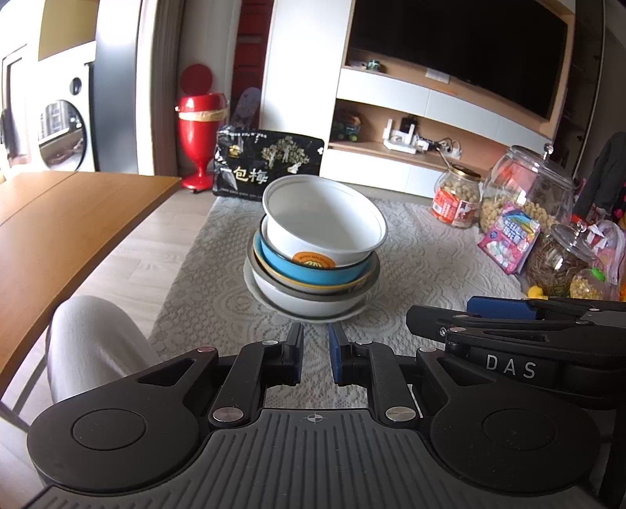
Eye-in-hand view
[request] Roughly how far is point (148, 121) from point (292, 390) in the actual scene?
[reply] About 1499 millimetres.
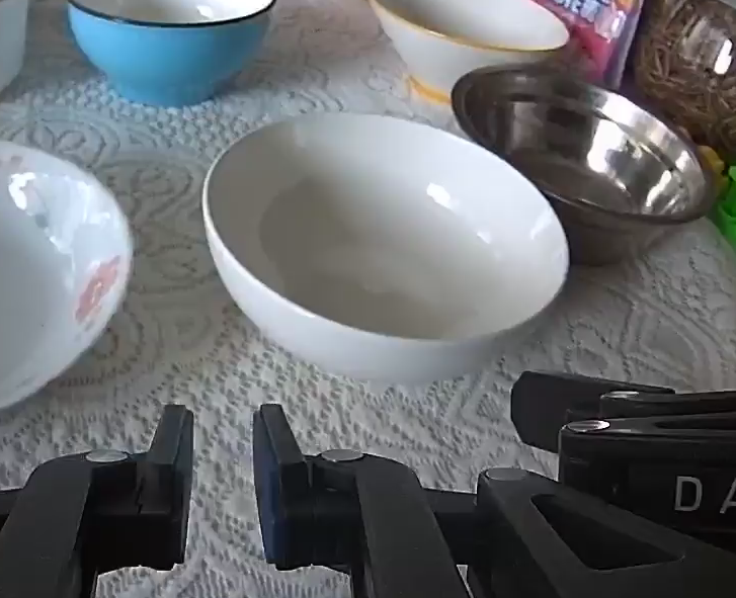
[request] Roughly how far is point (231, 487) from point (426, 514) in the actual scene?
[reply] About 208 millimetres.
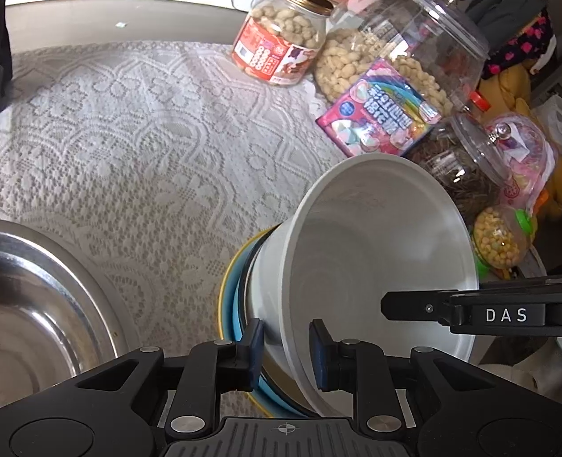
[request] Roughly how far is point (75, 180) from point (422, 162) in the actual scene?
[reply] About 412 millimetres.
